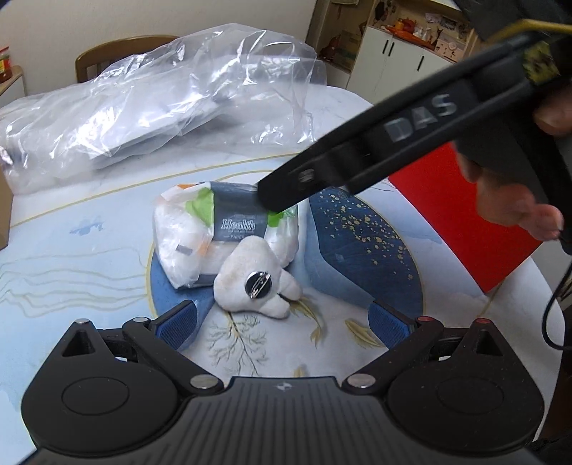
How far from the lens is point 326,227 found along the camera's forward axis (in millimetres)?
260

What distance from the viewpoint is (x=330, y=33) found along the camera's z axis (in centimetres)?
226.1

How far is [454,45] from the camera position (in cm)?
136.9

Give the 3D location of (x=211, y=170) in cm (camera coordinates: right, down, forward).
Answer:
(-7.8, -7.5, 28.1)

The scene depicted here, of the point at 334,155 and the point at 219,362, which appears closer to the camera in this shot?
the point at 334,155

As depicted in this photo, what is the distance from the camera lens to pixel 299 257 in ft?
0.751

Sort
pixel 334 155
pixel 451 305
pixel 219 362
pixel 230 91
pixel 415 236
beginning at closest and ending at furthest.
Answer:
pixel 334 155
pixel 219 362
pixel 451 305
pixel 230 91
pixel 415 236

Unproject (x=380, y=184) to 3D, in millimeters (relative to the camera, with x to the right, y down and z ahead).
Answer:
(131, -72, 336)

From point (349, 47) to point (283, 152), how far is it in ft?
8.639

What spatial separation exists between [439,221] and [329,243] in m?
0.159

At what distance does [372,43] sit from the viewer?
187.9 centimetres

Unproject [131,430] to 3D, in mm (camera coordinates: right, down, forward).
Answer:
(-30, 39, 37)

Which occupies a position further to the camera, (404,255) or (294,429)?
(404,255)

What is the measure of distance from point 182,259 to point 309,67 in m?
0.241

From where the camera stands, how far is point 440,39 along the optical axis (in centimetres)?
147.3

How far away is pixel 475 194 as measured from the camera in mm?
238

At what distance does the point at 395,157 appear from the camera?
6.7 centimetres

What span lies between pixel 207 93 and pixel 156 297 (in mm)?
207

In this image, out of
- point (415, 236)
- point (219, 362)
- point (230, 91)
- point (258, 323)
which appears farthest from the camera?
point (415, 236)

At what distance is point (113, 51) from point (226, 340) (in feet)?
3.545

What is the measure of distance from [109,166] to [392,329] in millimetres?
312

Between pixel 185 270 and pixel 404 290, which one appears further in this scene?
pixel 404 290

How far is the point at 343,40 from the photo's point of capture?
7.091ft
